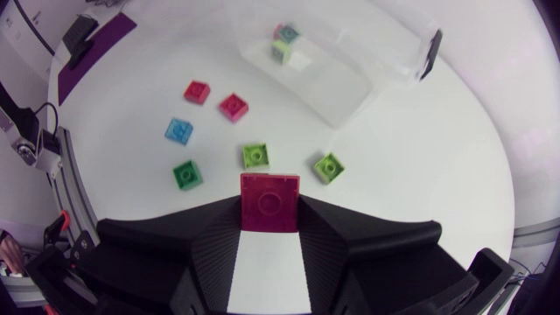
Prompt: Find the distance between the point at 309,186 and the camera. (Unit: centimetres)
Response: 26.5 cm.

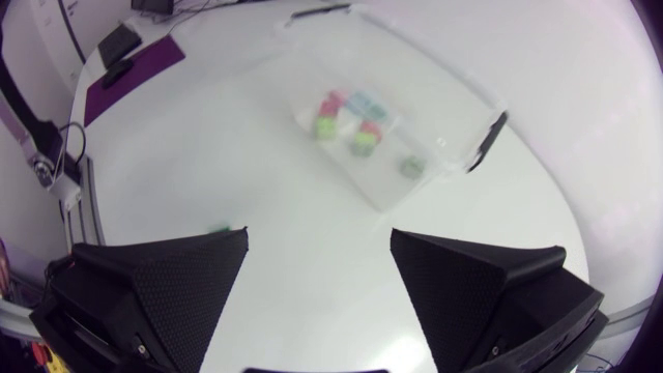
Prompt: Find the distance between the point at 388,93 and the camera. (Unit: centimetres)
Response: 38.0 cm.

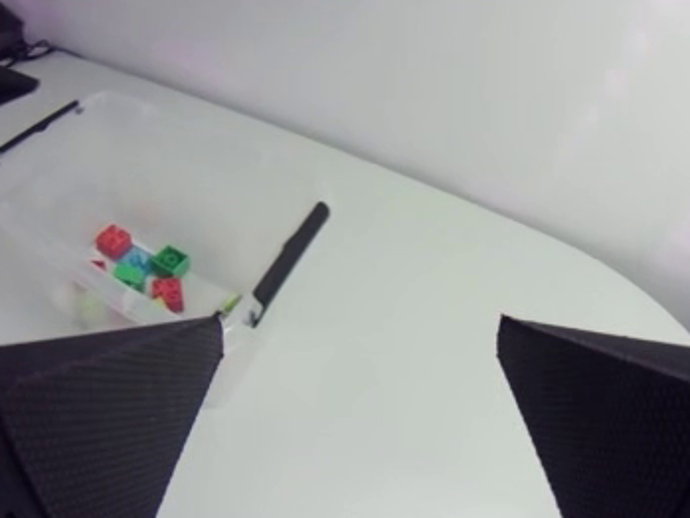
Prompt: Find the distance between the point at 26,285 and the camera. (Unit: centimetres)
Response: 42.4 cm.

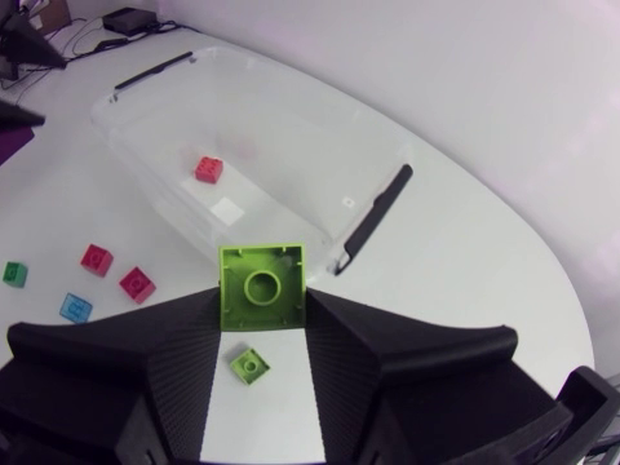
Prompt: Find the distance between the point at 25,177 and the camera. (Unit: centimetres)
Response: 34.1 cm.

